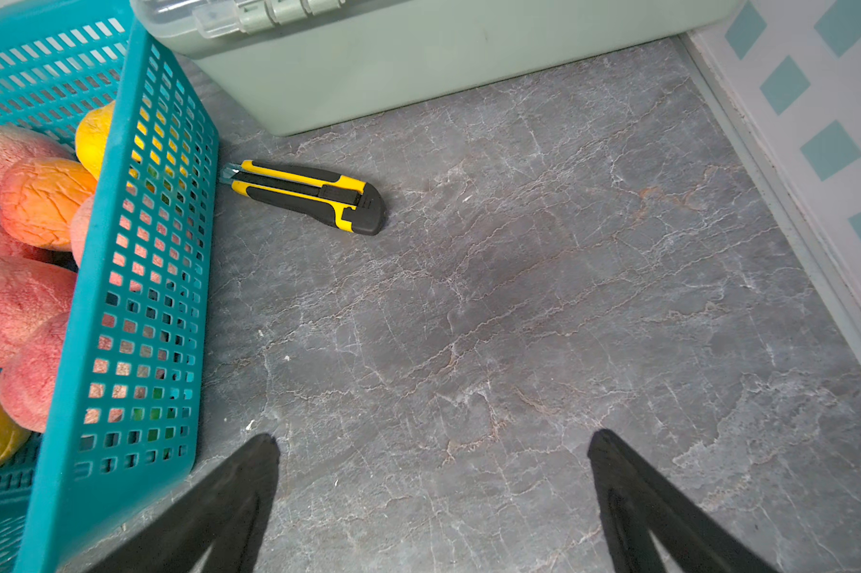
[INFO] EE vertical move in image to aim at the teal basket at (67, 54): up
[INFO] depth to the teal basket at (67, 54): 0.252 m
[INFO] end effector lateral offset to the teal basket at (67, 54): left: 0.290 m
